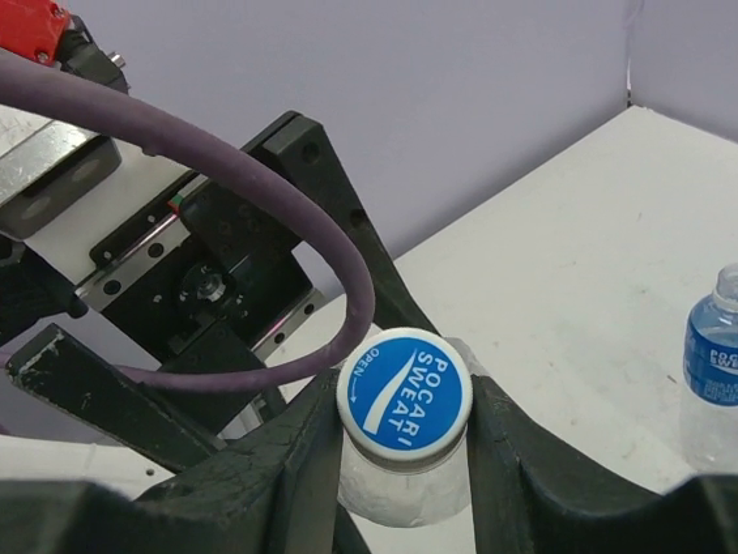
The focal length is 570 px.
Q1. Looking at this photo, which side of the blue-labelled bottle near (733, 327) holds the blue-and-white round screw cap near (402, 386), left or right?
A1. left

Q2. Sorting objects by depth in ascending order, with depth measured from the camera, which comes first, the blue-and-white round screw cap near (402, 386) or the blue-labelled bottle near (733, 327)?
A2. the blue-and-white round screw cap

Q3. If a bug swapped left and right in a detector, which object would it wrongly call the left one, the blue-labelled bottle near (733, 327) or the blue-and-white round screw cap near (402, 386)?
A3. the blue-labelled bottle

